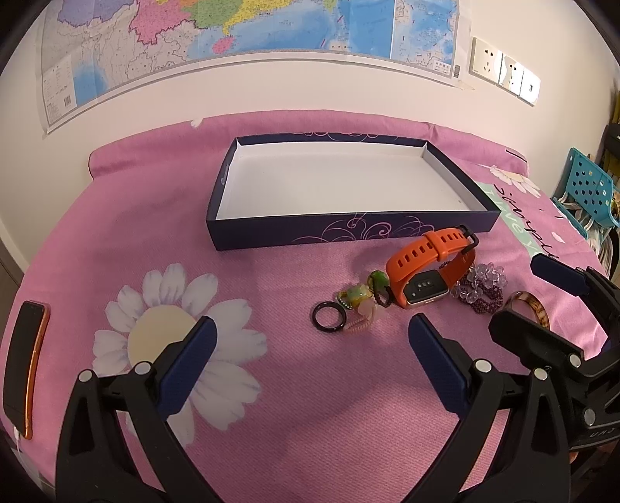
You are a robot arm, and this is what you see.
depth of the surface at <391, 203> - 24.5 cm
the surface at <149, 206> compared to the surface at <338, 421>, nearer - the surface at <338, 421>
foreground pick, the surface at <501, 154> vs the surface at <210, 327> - the surface at <210, 327>
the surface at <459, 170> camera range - 26.6 cm
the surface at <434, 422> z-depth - 10.1 cm
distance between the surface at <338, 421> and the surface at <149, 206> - 28.6 cm
